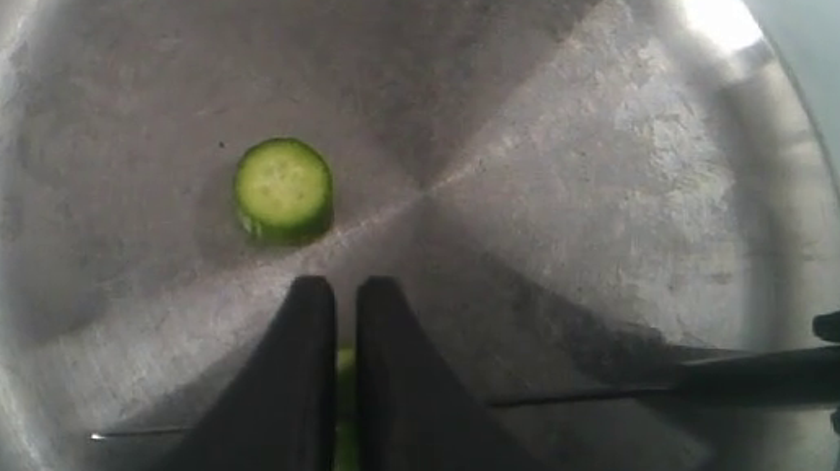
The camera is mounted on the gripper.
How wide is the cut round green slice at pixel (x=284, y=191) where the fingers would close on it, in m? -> ~0.025 meters.
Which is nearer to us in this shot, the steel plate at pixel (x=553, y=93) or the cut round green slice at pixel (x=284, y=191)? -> The cut round green slice.
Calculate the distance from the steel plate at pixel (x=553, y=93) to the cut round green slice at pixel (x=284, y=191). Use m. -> ~0.099 meters.
